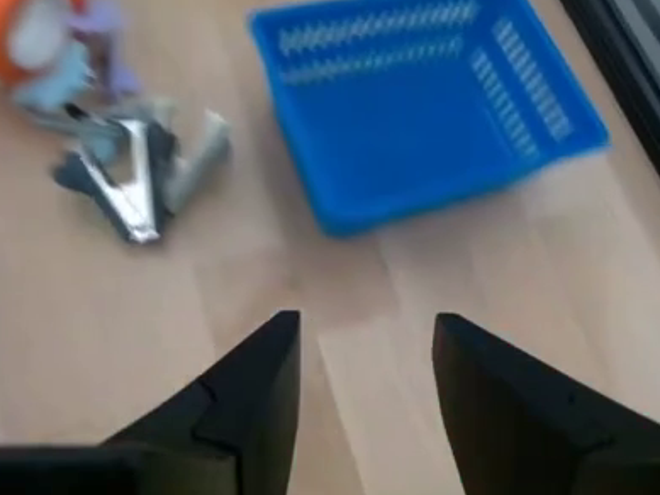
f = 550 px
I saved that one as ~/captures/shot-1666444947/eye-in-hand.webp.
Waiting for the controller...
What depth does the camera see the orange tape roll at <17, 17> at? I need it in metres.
0.244
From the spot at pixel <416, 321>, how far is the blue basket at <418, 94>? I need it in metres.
0.137
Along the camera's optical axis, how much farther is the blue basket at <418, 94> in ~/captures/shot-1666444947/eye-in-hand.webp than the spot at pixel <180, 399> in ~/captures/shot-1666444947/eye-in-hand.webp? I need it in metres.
0.257
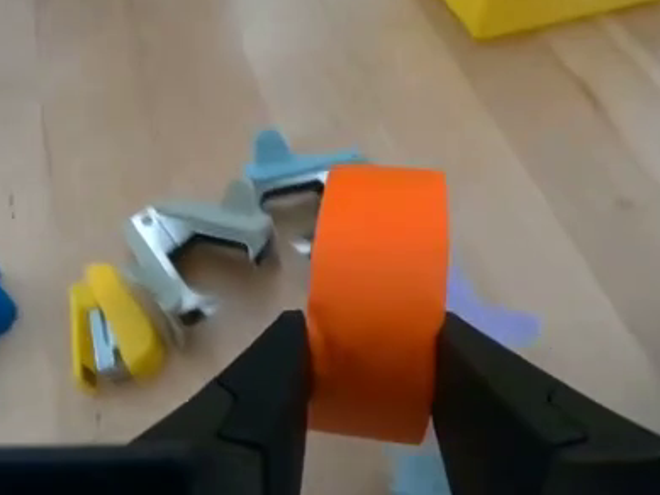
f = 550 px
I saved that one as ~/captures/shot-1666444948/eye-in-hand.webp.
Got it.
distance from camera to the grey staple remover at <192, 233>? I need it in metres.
0.187
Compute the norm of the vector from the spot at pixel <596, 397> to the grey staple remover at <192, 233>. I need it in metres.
0.143
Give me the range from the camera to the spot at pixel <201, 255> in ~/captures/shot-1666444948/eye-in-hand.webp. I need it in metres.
0.201
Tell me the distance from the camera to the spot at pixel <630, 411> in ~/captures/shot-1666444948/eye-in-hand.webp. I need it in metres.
0.176
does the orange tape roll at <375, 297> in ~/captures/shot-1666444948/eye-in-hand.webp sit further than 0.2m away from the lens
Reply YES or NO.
NO.
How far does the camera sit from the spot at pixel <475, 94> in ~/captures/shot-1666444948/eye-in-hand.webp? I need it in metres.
0.249
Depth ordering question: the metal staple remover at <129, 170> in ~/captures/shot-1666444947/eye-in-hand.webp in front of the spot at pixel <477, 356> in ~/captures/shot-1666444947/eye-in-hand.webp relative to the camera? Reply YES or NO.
NO.
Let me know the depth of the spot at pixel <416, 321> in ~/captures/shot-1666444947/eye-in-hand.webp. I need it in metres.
0.279
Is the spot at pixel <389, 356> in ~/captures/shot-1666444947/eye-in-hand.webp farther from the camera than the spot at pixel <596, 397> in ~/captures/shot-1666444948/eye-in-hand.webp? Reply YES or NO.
YES.
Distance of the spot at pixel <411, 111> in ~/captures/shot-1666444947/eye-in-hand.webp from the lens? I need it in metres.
0.322
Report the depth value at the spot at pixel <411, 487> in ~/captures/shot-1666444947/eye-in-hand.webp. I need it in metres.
0.249
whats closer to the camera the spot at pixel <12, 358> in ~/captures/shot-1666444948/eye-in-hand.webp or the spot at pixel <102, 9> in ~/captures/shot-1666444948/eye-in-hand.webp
spot at pixel <12, 358> in ~/captures/shot-1666444948/eye-in-hand.webp
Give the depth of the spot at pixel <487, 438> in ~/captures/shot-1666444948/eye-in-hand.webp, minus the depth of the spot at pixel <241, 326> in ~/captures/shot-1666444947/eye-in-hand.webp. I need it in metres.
-0.187
